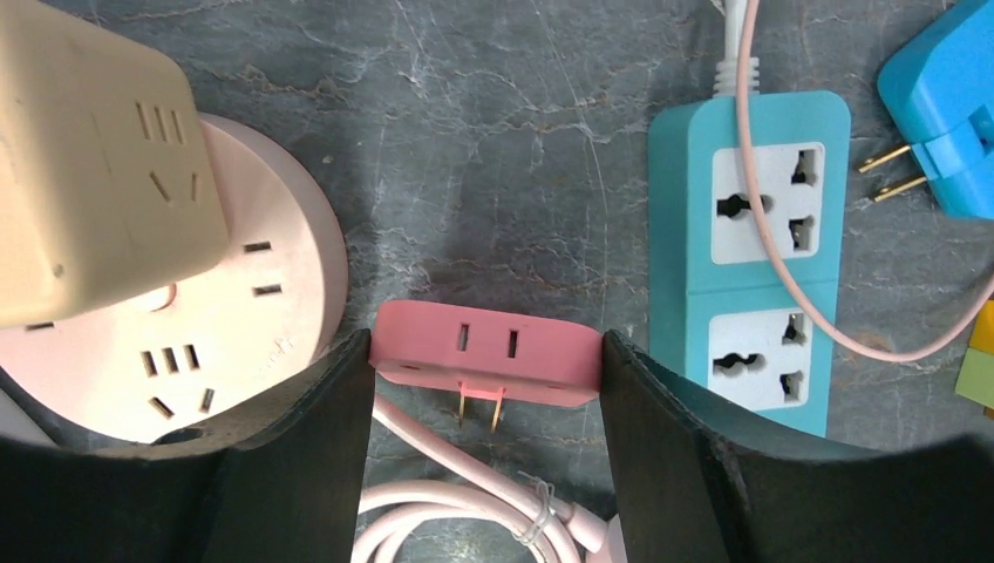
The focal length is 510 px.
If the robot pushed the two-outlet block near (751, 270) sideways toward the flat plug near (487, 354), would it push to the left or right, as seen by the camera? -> left
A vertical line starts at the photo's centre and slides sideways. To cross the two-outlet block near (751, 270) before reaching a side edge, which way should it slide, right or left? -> right
